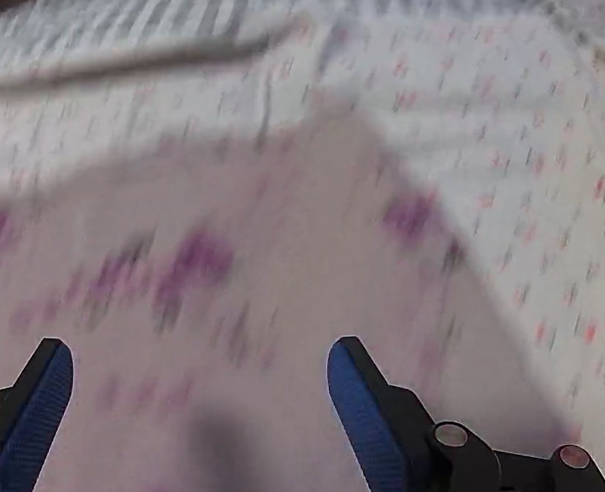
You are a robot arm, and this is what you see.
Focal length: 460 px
Between the point at column 499, row 349 and the point at column 568, row 219, the one that lies farther from the camera is the point at column 568, row 219.
Seen from the camera, the point at column 147, row 124 lies at a depth of 14 in.
Between the point at column 363, row 29 and the point at column 431, row 246, the one lying at greater depth is the point at column 363, row 29.
The distance from the camera to the point at column 197, row 1 is 17 in.
The z-distance from the camera to the point at column 273, row 109 is 14 in.
